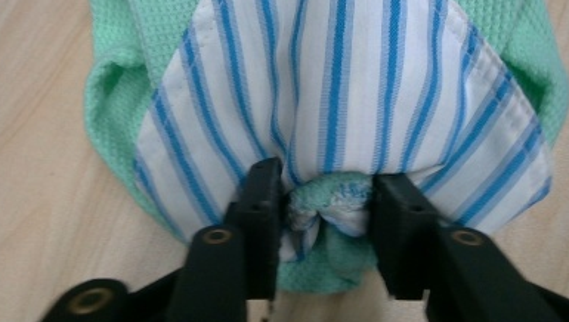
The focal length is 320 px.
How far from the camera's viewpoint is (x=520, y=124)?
0.085m

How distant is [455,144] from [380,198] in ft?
0.091

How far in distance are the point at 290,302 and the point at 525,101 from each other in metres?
0.091

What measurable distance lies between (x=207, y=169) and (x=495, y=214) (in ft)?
0.273

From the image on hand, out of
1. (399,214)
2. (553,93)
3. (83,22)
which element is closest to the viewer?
(399,214)

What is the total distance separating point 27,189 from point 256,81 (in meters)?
0.097

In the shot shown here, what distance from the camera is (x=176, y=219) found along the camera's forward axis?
0.311 ft

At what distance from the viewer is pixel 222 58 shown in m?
0.093

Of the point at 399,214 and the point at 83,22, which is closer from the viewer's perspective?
the point at 399,214

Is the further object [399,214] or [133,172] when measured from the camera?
[133,172]

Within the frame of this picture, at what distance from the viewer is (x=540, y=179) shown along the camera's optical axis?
8.6 centimetres

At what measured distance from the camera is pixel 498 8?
0.091 meters

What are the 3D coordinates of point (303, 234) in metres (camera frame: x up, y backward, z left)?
(-0.021, -0.090, -0.006)

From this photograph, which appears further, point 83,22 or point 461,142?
point 83,22

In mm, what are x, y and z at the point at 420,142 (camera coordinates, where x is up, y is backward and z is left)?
(5, -85, -36)

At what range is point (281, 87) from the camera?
9.0cm

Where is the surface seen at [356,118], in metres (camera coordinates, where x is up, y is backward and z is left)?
(0.010, -0.078, -0.018)

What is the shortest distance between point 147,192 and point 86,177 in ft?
0.133

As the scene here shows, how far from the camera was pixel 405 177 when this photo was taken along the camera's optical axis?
8.5cm

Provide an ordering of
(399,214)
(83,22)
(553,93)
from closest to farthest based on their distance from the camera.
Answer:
(399,214), (553,93), (83,22)

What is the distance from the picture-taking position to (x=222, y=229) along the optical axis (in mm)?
70

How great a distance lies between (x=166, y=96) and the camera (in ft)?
0.307

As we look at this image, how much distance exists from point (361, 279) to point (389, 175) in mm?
38
